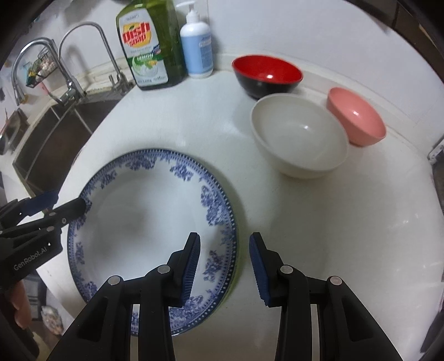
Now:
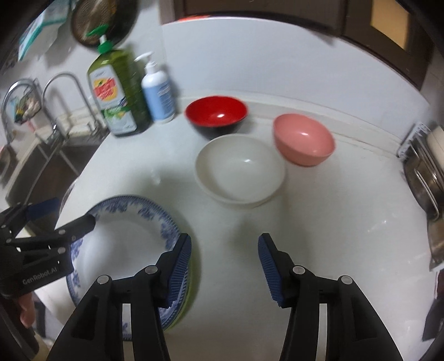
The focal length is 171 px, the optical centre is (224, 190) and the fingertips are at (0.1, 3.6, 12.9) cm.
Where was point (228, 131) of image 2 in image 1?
[284, 91]
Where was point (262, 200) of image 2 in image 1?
[321, 172]
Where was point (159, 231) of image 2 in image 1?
[198, 196]
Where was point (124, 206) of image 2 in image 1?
[151, 162]
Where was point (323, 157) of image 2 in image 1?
[377, 139]
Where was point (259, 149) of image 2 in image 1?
[320, 117]
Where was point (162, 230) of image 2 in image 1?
[202, 195]
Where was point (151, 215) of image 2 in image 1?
[188, 174]
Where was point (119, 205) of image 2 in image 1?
[144, 161]
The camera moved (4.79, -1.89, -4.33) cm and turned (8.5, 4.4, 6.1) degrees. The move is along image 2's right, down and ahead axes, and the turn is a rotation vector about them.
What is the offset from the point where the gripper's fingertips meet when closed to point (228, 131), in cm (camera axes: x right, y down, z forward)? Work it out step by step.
Same point in image 1: (284, 91)
Lens distortion: too large to triangulate
Estimated depth ≈ 27.8 cm
Right of the camera ≈ 0.7 cm
Down from the camera ≈ -10.1 cm
Offset = (right, down, depth) − fingertips = (0.7, -10.1, 27.8) − (0.1, 3.6, 12.9) = (0.6, -13.7, 14.9) cm
Between the fingers? no
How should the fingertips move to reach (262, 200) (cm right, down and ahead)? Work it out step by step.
Same point in image 1: (321, 172)
Lens distortion: too large to triangulate
Estimated depth ≈ 21.8 cm
Right of the camera ≈ 5.0 cm
Down from the camera ≈ 1.2 cm
Offset = (right, down, depth) − fingertips = (5.0, 1.2, 21.8) − (0.1, 3.6, 12.9) = (4.9, -2.4, 8.9) cm
Between the fingers? no
